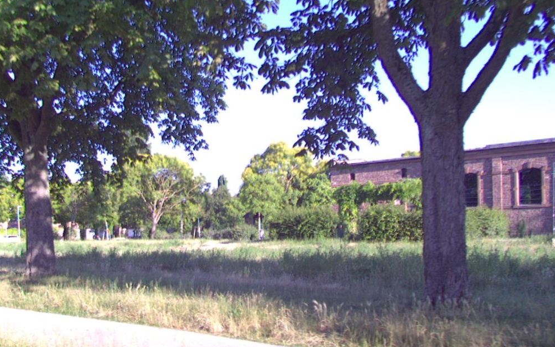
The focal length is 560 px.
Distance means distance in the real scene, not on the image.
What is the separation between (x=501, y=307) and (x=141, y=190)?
173 feet

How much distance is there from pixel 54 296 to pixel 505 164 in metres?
40.4

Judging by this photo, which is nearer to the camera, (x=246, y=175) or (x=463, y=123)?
(x=463, y=123)

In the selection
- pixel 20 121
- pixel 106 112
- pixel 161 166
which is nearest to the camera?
pixel 20 121

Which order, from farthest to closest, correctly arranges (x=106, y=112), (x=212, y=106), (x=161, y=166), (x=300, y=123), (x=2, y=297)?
(x=161, y=166) > (x=212, y=106) > (x=106, y=112) > (x=300, y=123) > (x=2, y=297)

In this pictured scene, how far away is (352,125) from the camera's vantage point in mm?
10233

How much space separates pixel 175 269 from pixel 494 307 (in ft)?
21.3

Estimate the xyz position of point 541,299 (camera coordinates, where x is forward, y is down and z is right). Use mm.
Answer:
(6711, 1417, 2985)

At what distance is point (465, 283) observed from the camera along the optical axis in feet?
24.2

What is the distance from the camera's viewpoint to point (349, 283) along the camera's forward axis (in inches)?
329

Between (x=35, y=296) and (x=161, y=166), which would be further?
(x=161, y=166)

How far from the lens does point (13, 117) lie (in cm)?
1393

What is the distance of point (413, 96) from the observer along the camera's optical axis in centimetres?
783

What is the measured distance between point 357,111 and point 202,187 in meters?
47.7

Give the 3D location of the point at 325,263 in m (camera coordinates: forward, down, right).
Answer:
(12.38, 1.93, 1.03)

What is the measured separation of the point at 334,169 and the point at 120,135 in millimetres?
36247

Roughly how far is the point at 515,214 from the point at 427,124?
38.8 meters

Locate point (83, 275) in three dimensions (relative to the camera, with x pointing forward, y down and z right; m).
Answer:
(10.16, 1.89, -3.72)

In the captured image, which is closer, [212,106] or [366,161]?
[212,106]

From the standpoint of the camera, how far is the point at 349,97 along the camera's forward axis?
12.2 m

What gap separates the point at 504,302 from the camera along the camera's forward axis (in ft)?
21.8

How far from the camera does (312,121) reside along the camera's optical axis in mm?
10647

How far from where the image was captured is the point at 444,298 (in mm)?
6928
